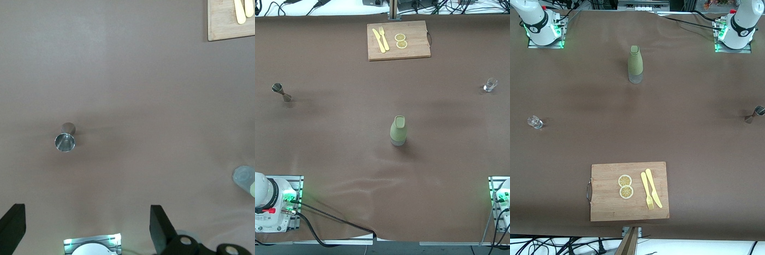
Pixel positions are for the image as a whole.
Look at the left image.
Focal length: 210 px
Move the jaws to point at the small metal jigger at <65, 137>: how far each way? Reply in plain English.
8 centimetres left and 1 centimetre up to line up with the small metal jigger at <65, 137>.
